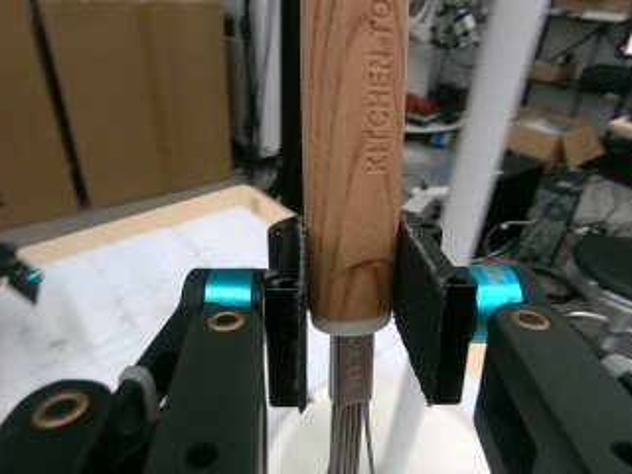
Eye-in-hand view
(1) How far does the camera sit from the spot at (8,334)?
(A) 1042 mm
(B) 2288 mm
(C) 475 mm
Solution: C
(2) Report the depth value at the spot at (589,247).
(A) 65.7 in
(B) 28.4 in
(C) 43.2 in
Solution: C
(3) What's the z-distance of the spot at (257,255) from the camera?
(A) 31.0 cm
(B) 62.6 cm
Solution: B
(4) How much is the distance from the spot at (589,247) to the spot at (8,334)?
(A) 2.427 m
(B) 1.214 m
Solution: B
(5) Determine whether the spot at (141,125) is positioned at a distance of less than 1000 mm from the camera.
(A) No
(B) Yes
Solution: A
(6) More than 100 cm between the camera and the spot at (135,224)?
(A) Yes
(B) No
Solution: B
